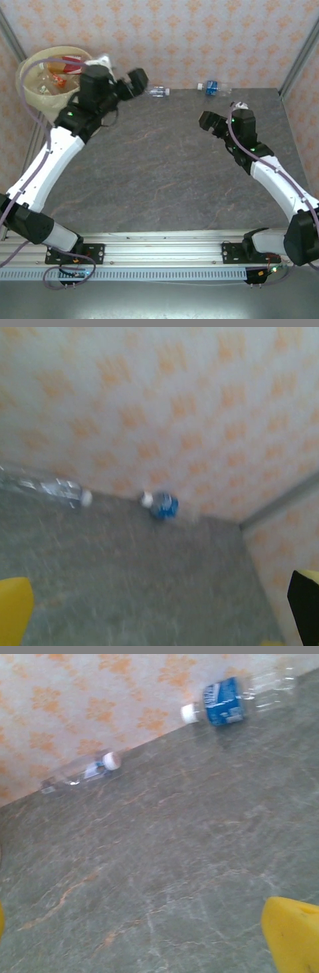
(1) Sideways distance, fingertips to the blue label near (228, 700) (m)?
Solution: Right by 0.14m.
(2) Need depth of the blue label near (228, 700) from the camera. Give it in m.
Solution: 0.37m.
